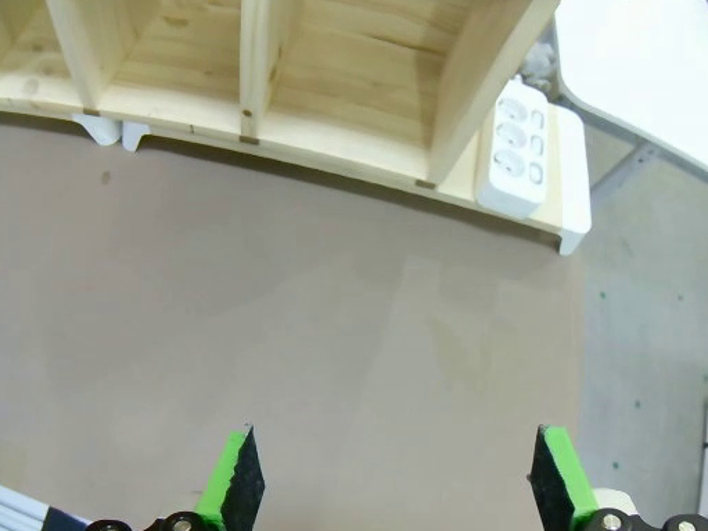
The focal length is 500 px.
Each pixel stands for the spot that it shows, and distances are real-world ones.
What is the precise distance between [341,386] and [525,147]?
32.8 centimetres

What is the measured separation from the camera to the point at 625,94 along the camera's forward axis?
786 millimetres

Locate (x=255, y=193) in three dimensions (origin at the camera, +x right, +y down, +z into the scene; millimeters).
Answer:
(-110, -81, 551)

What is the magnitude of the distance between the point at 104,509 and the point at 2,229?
13.08 inches

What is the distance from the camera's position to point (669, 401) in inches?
62.04

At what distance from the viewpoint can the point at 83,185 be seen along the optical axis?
51.9 centimetres

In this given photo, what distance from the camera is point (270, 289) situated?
51.3 cm

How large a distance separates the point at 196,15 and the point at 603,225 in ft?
5.741

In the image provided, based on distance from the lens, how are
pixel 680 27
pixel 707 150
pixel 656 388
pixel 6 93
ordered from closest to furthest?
1. pixel 6 93
2. pixel 707 150
3. pixel 680 27
4. pixel 656 388

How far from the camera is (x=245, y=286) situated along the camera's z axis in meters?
0.510

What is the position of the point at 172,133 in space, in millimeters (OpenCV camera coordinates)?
(-196, -143, 505)

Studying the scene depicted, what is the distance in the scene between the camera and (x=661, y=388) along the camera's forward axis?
1.589m

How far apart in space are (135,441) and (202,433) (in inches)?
2.72

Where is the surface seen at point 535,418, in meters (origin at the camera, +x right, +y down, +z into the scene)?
(0.200, 0.167, 0.509)

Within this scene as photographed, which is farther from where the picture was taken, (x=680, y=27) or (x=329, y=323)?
(x=680, y=27)

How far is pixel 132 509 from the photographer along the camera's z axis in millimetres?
403

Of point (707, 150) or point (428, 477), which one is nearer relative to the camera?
point (428, 477)

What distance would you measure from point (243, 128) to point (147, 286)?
18.8 centimetres

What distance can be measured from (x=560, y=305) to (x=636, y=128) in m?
0.427

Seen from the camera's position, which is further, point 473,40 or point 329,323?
point 329,323

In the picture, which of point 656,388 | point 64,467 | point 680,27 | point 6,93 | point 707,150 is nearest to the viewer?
point 64,467

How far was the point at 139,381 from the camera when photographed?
0.452 meters

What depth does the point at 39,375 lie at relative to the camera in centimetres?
43.3
